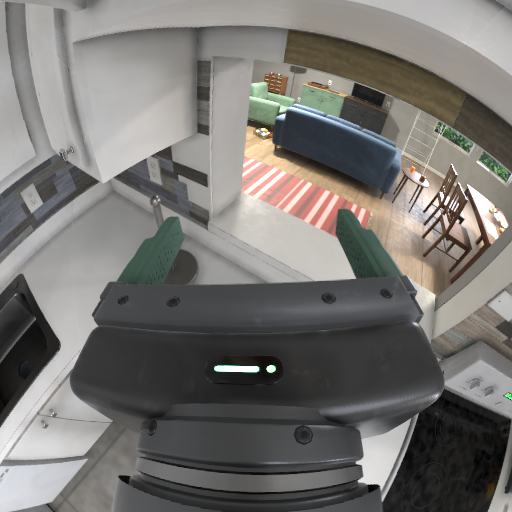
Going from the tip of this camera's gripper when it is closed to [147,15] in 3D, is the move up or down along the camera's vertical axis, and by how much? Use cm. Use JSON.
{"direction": "up", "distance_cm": 25.1}

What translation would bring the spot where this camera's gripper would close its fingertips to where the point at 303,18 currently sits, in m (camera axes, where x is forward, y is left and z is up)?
(0.004, -0.053, 0.247)

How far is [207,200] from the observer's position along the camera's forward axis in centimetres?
76.1

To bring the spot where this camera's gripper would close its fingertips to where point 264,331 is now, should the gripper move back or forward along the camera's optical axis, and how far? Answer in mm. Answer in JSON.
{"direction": "back", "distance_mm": 98}

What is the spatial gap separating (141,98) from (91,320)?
27.85 inches

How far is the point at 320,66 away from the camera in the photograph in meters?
0.322

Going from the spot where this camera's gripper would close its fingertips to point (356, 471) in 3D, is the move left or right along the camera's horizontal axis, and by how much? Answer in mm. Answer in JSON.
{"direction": "right", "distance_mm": 21}

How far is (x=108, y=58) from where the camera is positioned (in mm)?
256

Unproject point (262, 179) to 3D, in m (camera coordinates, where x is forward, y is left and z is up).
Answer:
(2.868, -0.082, 0.966)

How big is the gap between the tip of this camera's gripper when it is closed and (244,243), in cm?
60.5

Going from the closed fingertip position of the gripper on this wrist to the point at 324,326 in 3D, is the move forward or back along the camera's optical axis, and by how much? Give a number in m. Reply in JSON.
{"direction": "back", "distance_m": 0.099}

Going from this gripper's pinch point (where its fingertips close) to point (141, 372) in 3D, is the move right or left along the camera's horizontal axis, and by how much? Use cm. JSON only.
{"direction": "left", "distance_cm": 3.1}

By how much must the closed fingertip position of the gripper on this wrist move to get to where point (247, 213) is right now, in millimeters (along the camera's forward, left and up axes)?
(689, 32, 133)

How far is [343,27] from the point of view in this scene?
163mm

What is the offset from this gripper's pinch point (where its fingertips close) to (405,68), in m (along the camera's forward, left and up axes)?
(0.082, -0.245, 0.287)

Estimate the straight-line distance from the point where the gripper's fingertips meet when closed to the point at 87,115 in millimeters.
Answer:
410

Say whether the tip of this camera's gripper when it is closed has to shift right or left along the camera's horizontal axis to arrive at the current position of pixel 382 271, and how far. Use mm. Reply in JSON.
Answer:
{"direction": "right", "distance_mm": 57}

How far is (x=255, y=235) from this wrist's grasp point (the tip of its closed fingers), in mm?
625

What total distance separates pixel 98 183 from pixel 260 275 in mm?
950

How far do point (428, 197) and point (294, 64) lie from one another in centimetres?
430.8
